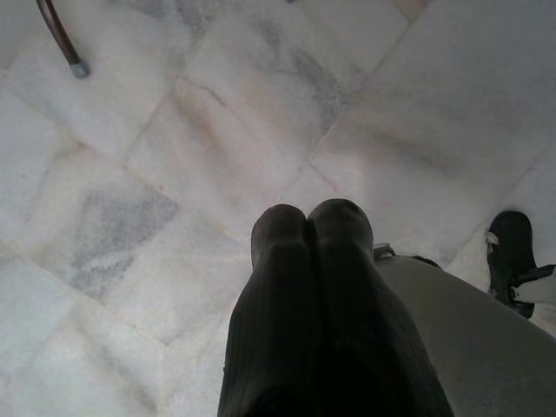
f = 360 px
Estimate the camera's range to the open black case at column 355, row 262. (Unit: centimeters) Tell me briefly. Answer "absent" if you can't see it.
absent
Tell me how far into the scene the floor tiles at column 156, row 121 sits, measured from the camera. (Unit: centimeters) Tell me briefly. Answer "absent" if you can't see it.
Maybe 64.3 cm.
